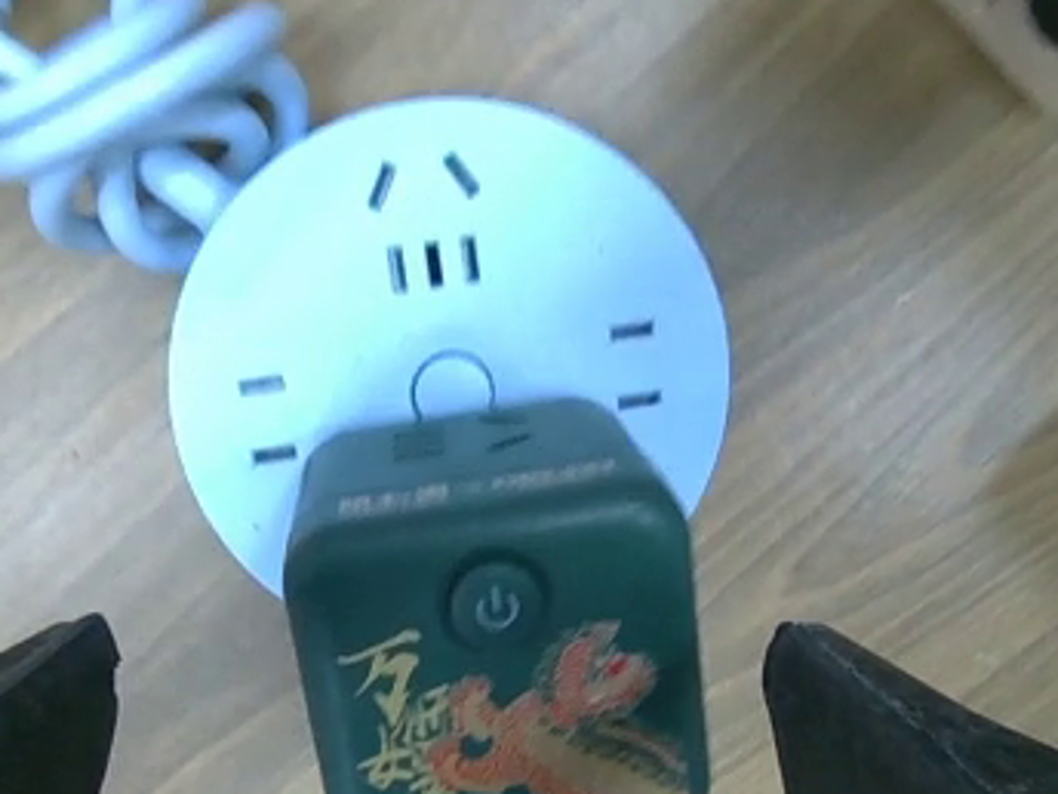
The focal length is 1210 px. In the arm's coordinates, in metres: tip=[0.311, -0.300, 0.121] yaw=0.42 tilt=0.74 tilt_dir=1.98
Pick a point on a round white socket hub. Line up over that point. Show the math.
Round white socket hub: at (441, 256)
Where the gripper would land: (444, 621)
Offset right in the image ≈ -0.002 m
Offset up in the image ≈ 0.051 m
Image right, in the arm's axes = (cos(yaw), sin(yaw)) = (cos(0.42), sin(0.42)) = (0.913, 0.408)
Image up, in the arm's axes = (-sin(yaw), cos(yaw)) = (-0.408, 0.913)
Move = offset right * image right + offset up * image up = -0.002 * (0.913, 0.408) + 0.051 * (-0.408, 0.913) = (-0.023, 0.046) m
Target = tip + move = (0.311, -0.300) + (-0.023, 0.046) = (0.288, -0.254) m
Length of the move = sqrt((-0.023)^2 + 0.046^2) = 0.051 m
Lined up before moving (within 0.02 m)? 0.051 >= 0.02, so no
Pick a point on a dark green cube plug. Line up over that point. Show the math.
Dark green cube plug: at (490, 595)
Where the gripper would land: (444, 621)
Offset right in the image ≈ 0.006 m
Offset up in the image ≈ 0.003 m
Image right, in the arm's axes = (cos(yaw), sin(yaw)) = (cos(0.42), sin(0.42)) = (0.913, 0.408)
Image up, in the arm's axes = (-sin(yaw), cos(yaw)) = (-0.408, 0.913)
Move = offset right * image right + offset up * image up = 0.006 * (0.913, 0.408) + 0.003 * (-0.408, 0.913) = (0.004, 0.005) m
Target = tip + move = (0.311, -0.300) + (0.004, 0.005) = (0.315, -0.295) m
Length of the move = sqrt(0.004^2 + 0.005^2) = 0.006 m
Lined up before moving (within 0.02 m)? 0.006 < 0.02, so yes
